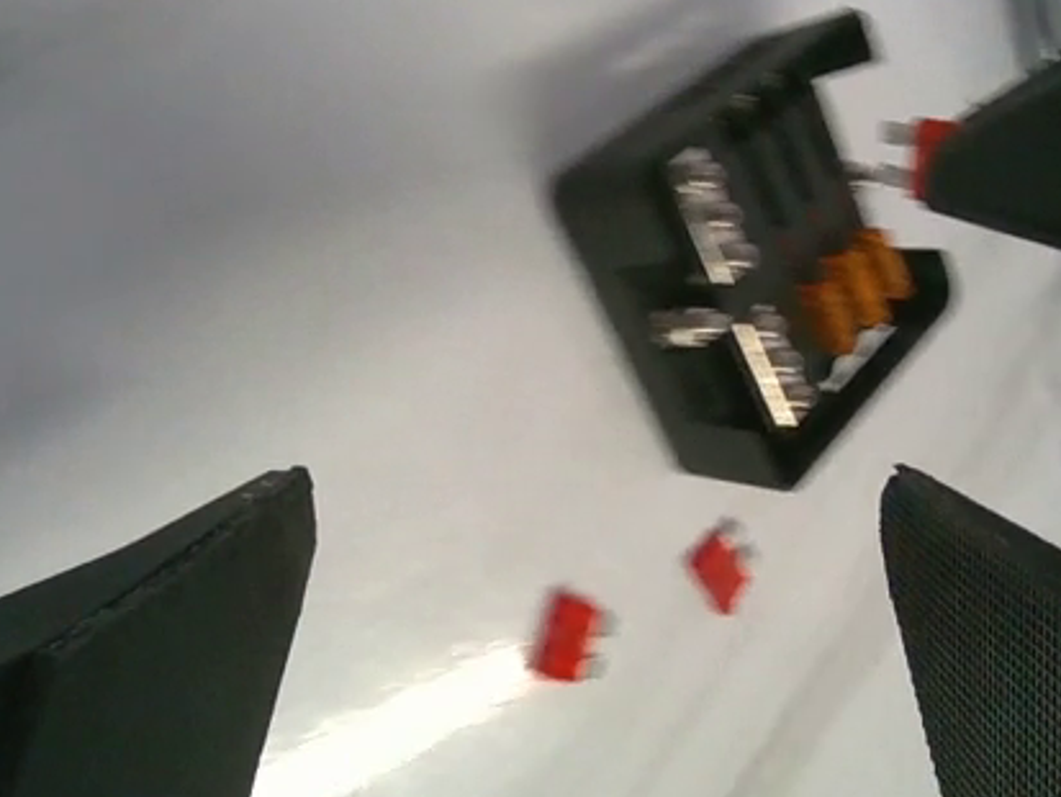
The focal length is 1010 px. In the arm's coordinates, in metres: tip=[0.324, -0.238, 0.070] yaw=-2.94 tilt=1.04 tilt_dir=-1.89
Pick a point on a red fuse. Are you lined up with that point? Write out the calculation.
Red fuse: at (718, 569)
Where the gripper would land, going straight down: (358, 445)
Error right in the image ≈ 0.100 m
Error up in the image ≈ -0.040 m
Image right, in the arm's axes = (cos(yaw), sin(yaw)) = (cos(-2.94), sin(-2.94)) = (-0.980, -0.200)
Image up, in the arm's axes = (-sin(yaw), cos(yaw)) = (0.200, -0.980)
Move = error right · image right + error up · image up = 0.100 · (-0.980, -0.200) + (-0.040) · (0.200, -0.980) = (-0.106, 0.019) m
New position = tip + move = (0.324, -0.238) + (-0.106, 0.019) = (0.218, -0.219) m
Length of the move = √((-0.106)² + 0.019²) = 0.108 m
Lined up (within 0.02 m)? 0.108 ≥ 0.02, so no
